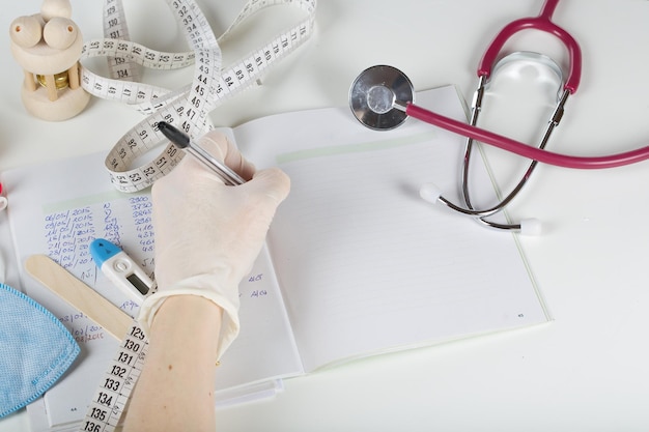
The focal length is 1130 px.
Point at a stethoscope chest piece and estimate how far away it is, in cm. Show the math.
Position in the image: (381, 96)
Endpoints: (367, 126), (395, 67)
Apparent size = sqrt((395 - 367)^2 + (126 - 67)^2) = 65 px
Actual size ≈ 5.0 cm
Distance from the camera = focal length * actual size / apparent size = 1130 * 5.0 / 65 = 86.9 cm
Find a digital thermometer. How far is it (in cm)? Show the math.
Position in the image: (121, 270)
Endpoints: (92, 240), (148, 294)
Apparent size = sqrt((148 - 92)^2 + (294 - 240)^2) = 78 px
Actual size ≈ 5.3 cm
Distance from the camera = focal length * actual size / apparent size = 1130 * 5.3 / 78 = 76.8 cm
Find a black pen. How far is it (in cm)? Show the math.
Position in the image: (200, 153)
Endpoints: (158, 122), (243, 183)
Apparent size = sqrt((243 - 158)^2 + (183 - 122)^2) = 105 px
Actual size ≈ 6.6 cm
Distance from the camera = focal length * actual size / apparent size = 1130 * 6.6 / 105 = 71.0 cm
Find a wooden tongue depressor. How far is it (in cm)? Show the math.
Position in the image: (79, 295)
Endpoints: (27, 258), (128, 330)
Apparent size = sqrt((128 - 27)^2 + (330 - 258)^2) = 124 px
Actual size ≈ 8.4 cm
Distance from the camera = focal length * actual size / apparent size = 1130 * 8.4 / 124 = 76.5 cm
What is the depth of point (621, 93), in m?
0.889
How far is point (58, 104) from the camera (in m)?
0.842
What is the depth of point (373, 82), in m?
0.858
